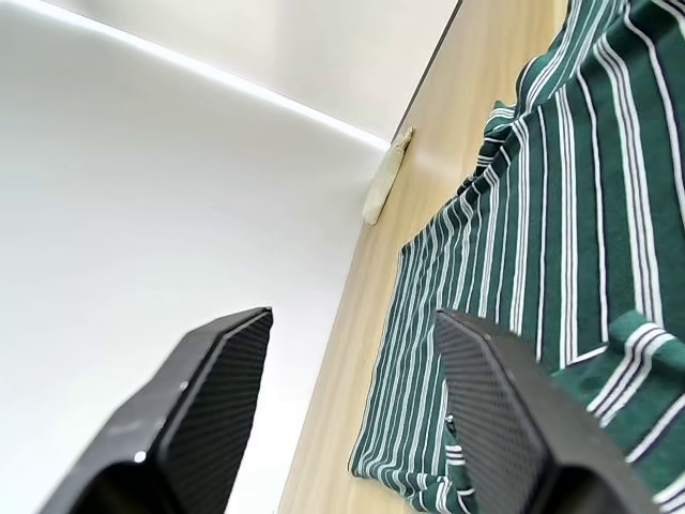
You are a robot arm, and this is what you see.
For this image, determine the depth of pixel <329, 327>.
~766mm

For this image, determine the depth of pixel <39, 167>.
~678mm

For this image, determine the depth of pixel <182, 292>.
~682mm

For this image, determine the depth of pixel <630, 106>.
~155mm

